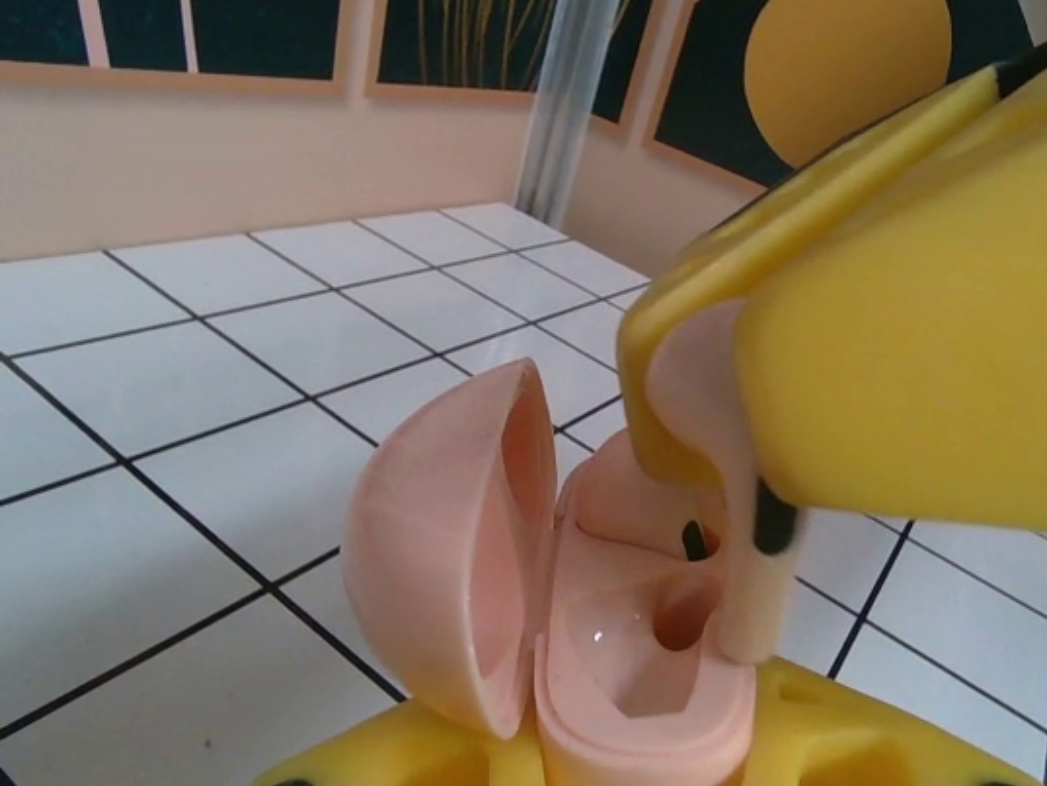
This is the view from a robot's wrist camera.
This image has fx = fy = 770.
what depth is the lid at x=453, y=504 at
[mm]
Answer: The camera is 66 mm from the lid at x=453, y=504.
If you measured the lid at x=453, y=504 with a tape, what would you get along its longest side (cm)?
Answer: My estimate is 3.2 cm.
